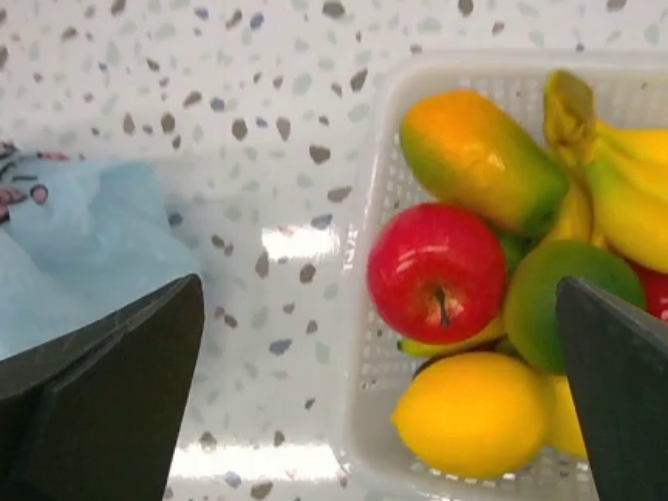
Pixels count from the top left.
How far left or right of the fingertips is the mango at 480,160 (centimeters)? Probably 5.5 cm to the right.
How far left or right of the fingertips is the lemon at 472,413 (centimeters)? Probably 4.8 cm to the right.
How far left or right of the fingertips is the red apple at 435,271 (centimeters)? Probably 2.8 cm to the right.
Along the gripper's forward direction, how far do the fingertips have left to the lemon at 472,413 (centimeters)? About 4.4 cm, forward only.
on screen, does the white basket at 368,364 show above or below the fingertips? In the 2D image, the white basket at 368,364 is below the fingertips.
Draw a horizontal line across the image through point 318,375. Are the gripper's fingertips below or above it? In the image, the gripper's fingertips are above point 318,375.
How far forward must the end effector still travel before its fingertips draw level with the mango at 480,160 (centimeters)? Roughly 16.2 cm ahead of the tips.
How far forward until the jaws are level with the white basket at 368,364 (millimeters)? The white basket at 368,364 is 87 mm ahead.
